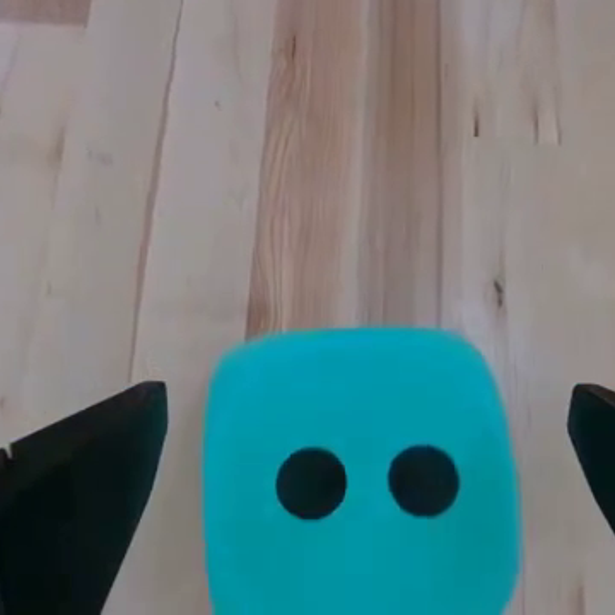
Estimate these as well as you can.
[INFO] the cyan die at [361, 470] depth estimate: 14cm
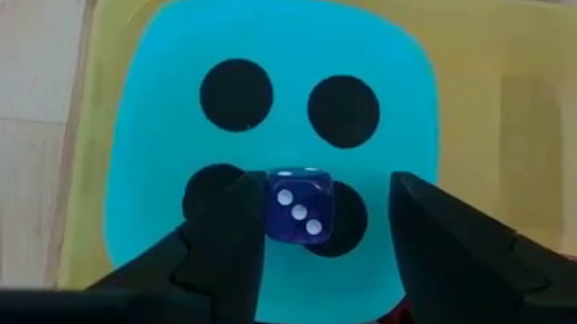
[INFO] the small blue die at [297, 208] depth estimate: 10cm
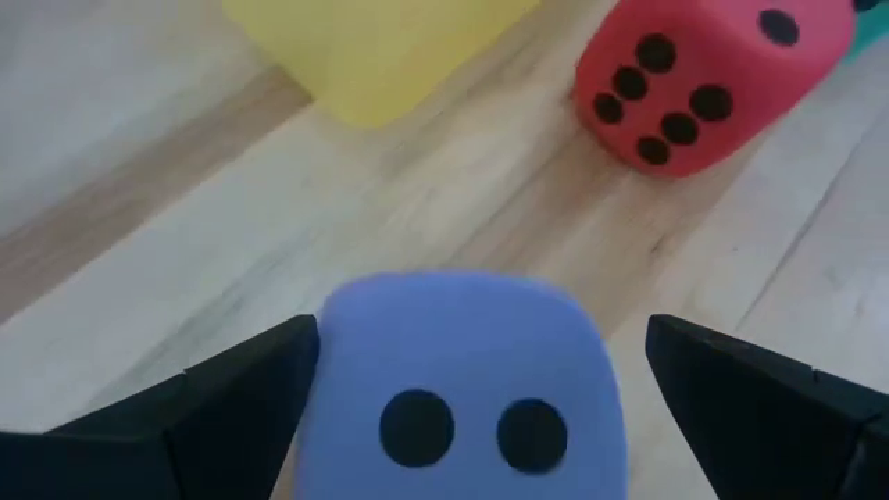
[INFO] the purple die at [459, 382] depth estimate: 12cm
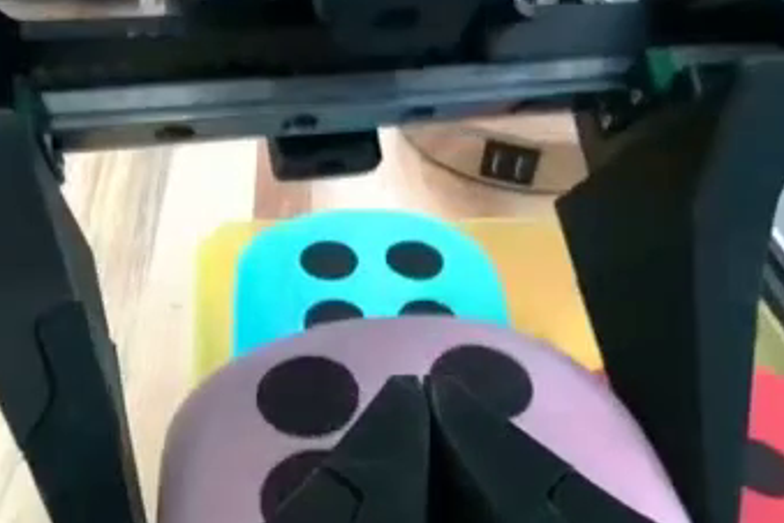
[INFO] the cyan die at [361, 285] depth estimate: 21cm
